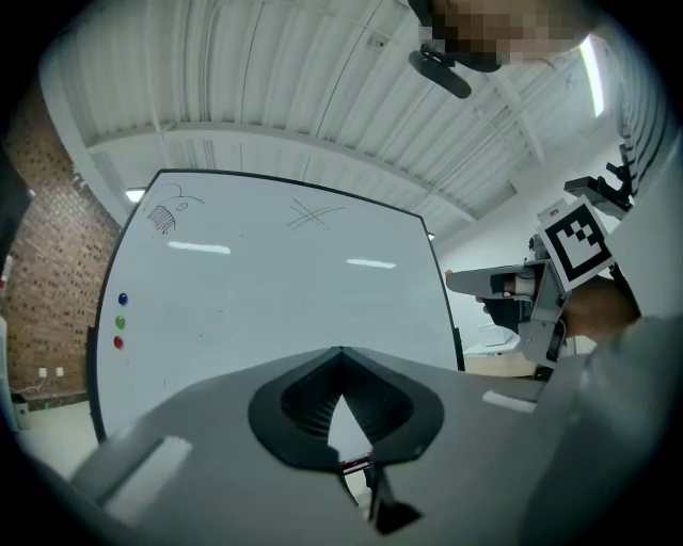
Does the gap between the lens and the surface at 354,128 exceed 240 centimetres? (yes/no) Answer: no
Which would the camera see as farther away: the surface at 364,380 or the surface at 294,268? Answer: For the surface at 364,380 versus the surface at 294,268, the deeper object is the surface at 294,268.
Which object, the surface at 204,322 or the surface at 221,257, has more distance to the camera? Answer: Comparing the surface at 221,257 and the surface at 204,322, the more distant object is the surface at 221,257.
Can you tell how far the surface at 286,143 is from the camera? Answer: The estimated depth of the surface at 286,143 from the camera is 120 centimetres.
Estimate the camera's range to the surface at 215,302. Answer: In camera coordinates, the surface at 215,302 has a depth of 32 centimetres.
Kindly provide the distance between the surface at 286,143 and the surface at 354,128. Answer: A straight line from the surface at 286,143 to the surface at 354,128 would be 72 centimetres long.
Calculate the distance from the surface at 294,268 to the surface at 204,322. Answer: Straight-line distance, the surface at 294,268 to the surface at 204,322: 26 centimetres.
